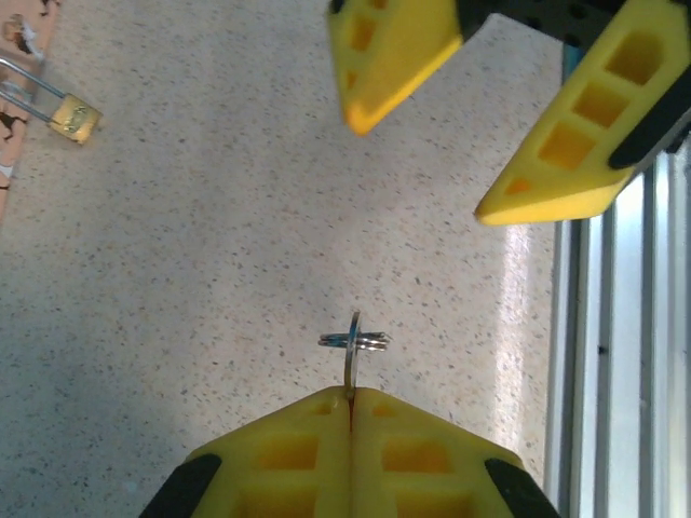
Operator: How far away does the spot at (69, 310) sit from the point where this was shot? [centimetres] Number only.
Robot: 30.9
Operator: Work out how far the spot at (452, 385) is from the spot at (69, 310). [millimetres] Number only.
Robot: 285
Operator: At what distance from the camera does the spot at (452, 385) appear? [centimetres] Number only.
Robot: 29.4
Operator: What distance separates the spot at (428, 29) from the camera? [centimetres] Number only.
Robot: 14.2
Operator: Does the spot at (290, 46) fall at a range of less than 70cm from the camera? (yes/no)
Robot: yes
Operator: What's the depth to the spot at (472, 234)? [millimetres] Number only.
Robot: 310
